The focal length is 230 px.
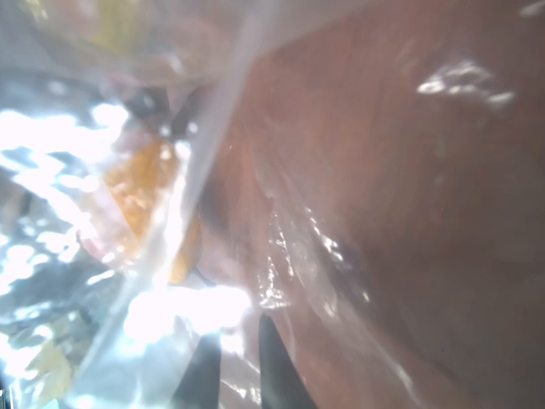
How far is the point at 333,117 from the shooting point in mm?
78

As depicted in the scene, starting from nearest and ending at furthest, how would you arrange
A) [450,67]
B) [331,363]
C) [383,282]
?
[450,67]
[383,282]
[331,363]

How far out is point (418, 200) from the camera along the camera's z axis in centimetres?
7.2

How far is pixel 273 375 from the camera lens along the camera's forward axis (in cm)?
6.4

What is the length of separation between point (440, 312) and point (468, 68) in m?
0.063

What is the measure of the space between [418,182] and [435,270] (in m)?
0.025

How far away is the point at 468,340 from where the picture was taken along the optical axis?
0.247ft

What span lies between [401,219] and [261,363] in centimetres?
5.9

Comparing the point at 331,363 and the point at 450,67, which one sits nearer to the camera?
the point at 450,67

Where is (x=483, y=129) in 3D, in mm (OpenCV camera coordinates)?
(48, -16, 60)

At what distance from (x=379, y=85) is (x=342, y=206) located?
3.7cm

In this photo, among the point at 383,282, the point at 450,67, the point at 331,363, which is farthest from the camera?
the point at 331,363

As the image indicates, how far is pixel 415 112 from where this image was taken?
0.215 ft

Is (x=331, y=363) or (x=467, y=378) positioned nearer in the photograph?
(x=467, y=378)

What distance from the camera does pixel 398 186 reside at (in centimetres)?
7.4

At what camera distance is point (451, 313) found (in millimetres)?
76

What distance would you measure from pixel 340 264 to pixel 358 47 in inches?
2.71

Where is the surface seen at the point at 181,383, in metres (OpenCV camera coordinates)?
(-0.025, 0.045, 0.059)

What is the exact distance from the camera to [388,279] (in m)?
0.085

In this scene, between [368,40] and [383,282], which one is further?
[383,282]

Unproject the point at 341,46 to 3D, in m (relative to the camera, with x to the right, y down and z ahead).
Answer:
(0.020, -0.043, 0.070)

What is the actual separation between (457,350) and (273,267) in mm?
70

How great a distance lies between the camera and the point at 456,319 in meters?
0.075
